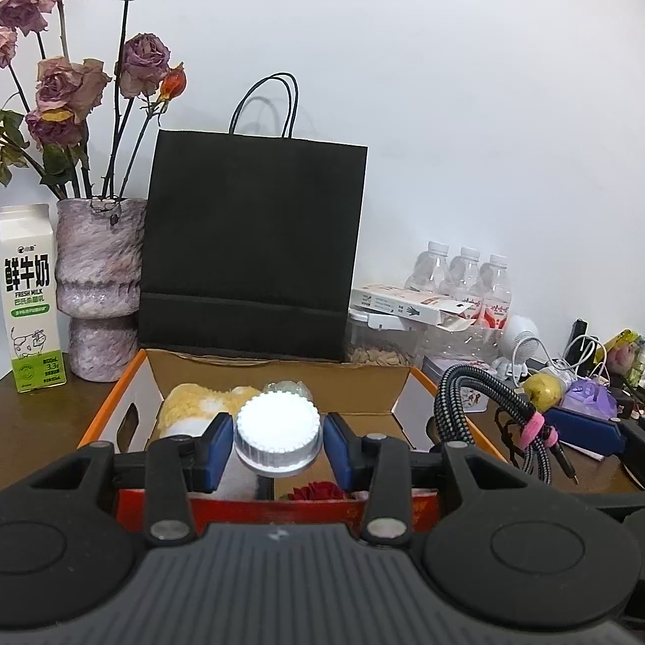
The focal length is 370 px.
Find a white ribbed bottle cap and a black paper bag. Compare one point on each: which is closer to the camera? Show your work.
White ribbed bottle cap: at (280, 433), depth: about 14.2 cm
Black paper bag: at (252, 233), depth: about 41.5 cm
Depths: 14.2 < 41.5
Closer to the camera: white ribbed bottle cap
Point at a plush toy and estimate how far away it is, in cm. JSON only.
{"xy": [191, 406], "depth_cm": 26.3}
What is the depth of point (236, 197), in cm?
40.4
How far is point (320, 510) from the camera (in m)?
0.208
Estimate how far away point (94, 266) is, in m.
0.392
